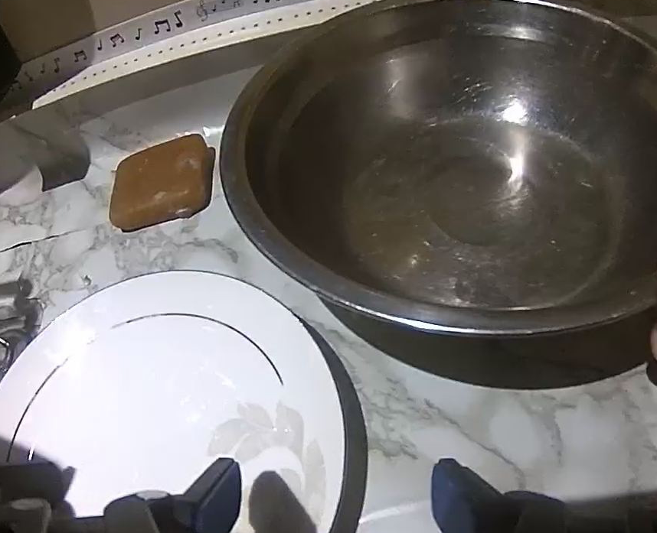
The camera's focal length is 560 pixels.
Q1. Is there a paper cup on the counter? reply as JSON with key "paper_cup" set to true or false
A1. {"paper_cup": false}

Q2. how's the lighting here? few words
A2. Harsh light, strong glare and dark shadows

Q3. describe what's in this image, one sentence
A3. A wrist or gripper camera view of a marble-patterned counter with a big shiny metal bowl, a white plate with a faint leaf design, and a brown rounded block, with dark gripper fingers at the bottom edge.

Q4. What's the camera depth reading for pixel (344, 331) (centimeters)?
A4. ~21.1 cm.

Q5. Quick one: how much further out is pixel (173, 27) than pixel (289, 157) (centimeters)?
A5. ~4.4 cm.

